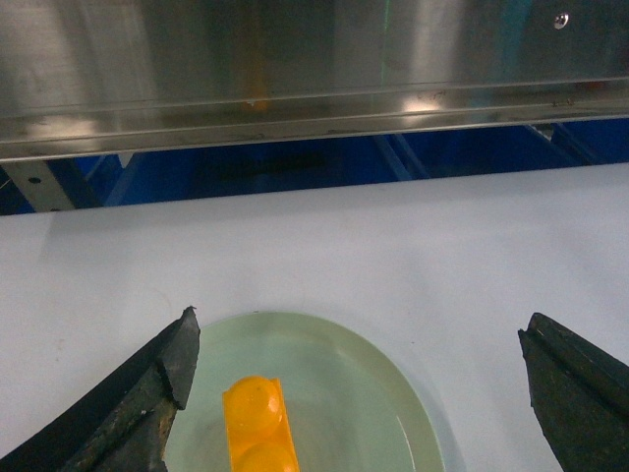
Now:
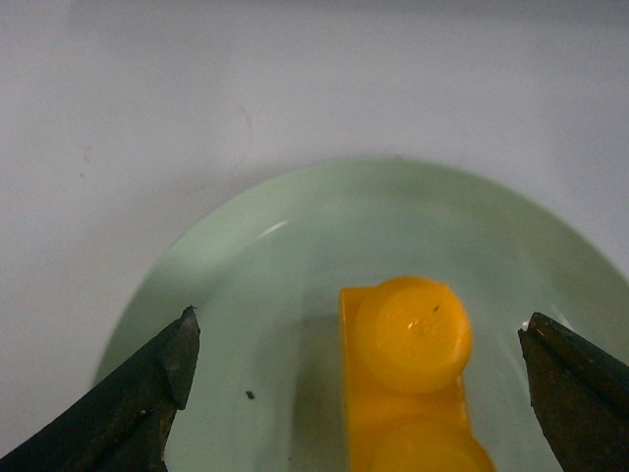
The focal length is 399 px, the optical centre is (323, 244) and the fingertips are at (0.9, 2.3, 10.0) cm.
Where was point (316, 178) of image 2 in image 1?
[212, 332]
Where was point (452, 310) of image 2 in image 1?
[265, 387]
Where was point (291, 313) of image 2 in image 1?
[204, 419]
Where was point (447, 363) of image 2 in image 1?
[265, 412]
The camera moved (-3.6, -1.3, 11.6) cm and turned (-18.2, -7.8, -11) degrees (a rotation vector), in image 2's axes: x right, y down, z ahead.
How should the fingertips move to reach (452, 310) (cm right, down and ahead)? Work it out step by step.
In image 1: (265, 387)
Lens distortion: small
Corrected for the turn = (265, 387) rotated by (18.2, 7.8, 11) degrees = (309, 247)
Shift in x = 309 - 452 = -143 px
Pixels from centre = 309 - 323 = -14 px
Depth = (focal length × move right - pixels from centre × move ahead) / shift = (399 × (-3.6) - (-14) × 11.6) / (-143) = (-1436.4 - (-162.4)) / (-143) = -1274 / (-143) = 8.9 cm
Right of the camera = (x - centre x) × depth / focal length = (452 - 323) × 8.9 / 399 = 2.9 cm
Down from the camera = (y - centre y) × depth / focal length = (310 - 244) × 8.9 / 399 = 1.5 cm
Offset = (right, down, depth) - fingertips = (2.9, 1.5, 8.9) - (0.9, 2.3, 10.0) = (2.0, -0.8, -1.1) cm
Is that point where the fingertips would close? maybe
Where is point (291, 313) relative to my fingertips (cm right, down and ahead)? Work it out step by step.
In image 1: (204, 419)
Lens distortion: small
Corrected for the turn = (204, 419) rotated by (18.2, 7.8, 11) degrees = (251, 262)
Shift in y = 262 - 313 = -51 px
Pixels from centre = 262 - 244 = 18 px
Depth = (focal length × move down - pixels from centre × move ahead) / shift = (399 × (-1.3) - 18 × 11.6) / (-51) = (-518.7 - 208.8) / (-51) = -727.5 / (-51) = 14.3 cm
Right of the camera = (x - centre x) × depth / focal length = (291 - 323) × 14.3 / 399 = -1.1 cm
Down from the camera = (y - centre y) × depth / focal length = (313 - 244) × 14.3 / 399 = 2.5 cm
Offset = (right, down, depth) - fingertips = (-1.1, 2.5, 14.3) - (0.9, 2.3, 10.0) = (-2.0, 0.2, 4.3) cm
Is that point where the fingertips would close? no
